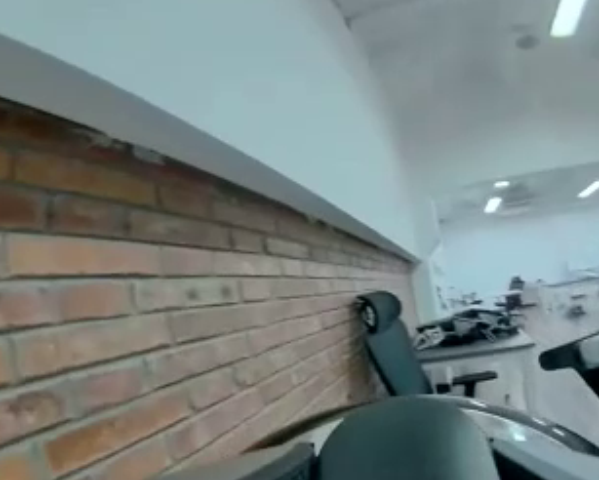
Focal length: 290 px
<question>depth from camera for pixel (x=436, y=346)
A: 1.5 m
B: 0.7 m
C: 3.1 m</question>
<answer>A</answer>
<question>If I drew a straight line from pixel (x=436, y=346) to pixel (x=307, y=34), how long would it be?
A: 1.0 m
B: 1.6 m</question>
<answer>B</answer>
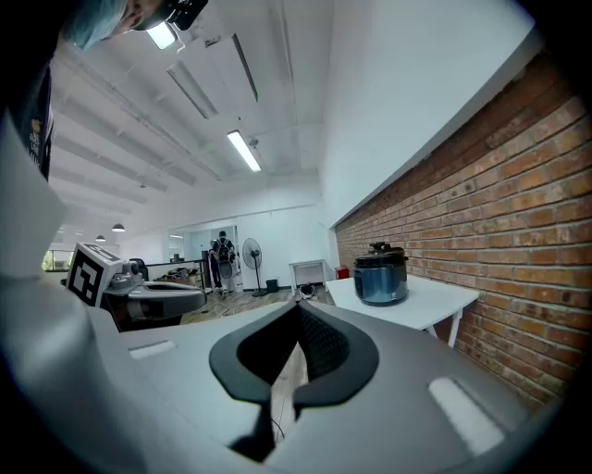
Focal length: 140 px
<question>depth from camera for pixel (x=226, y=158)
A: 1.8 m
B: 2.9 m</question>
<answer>B</answer>
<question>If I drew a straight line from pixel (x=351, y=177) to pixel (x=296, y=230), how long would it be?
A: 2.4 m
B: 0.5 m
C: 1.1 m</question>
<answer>A</answer>
